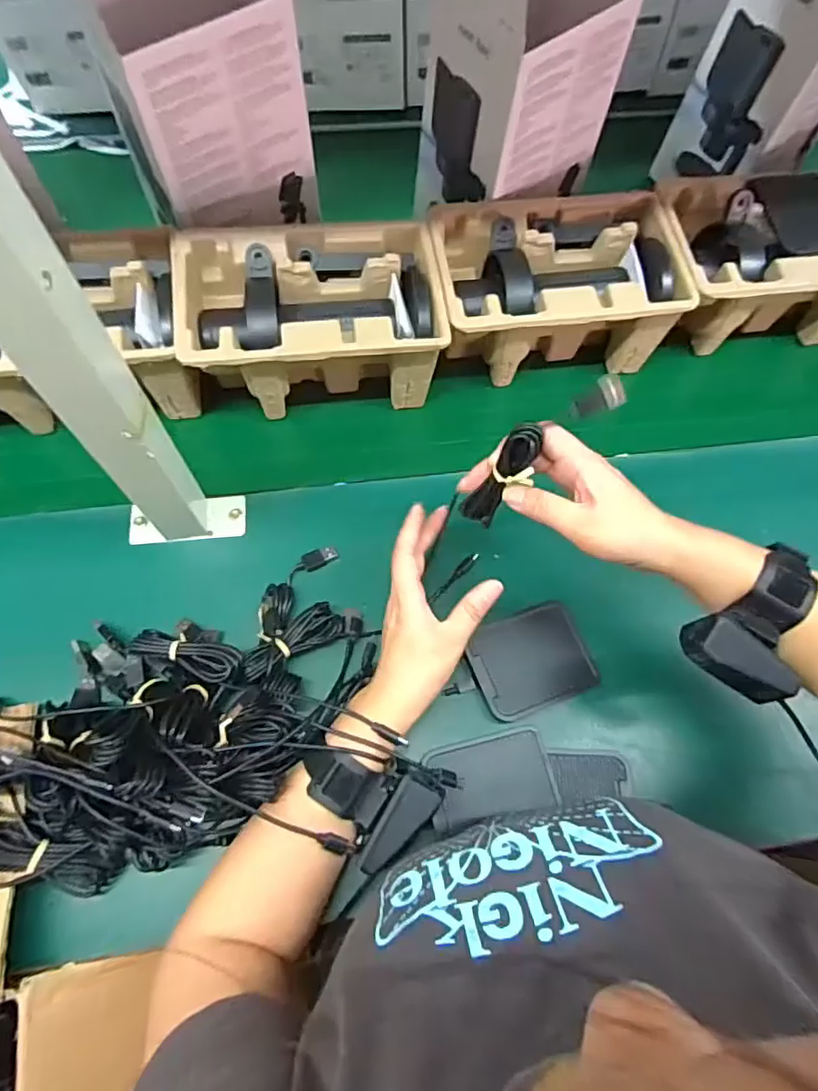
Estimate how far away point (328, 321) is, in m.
0.496
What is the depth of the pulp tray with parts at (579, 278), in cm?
58.1
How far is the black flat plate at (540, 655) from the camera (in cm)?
49.1
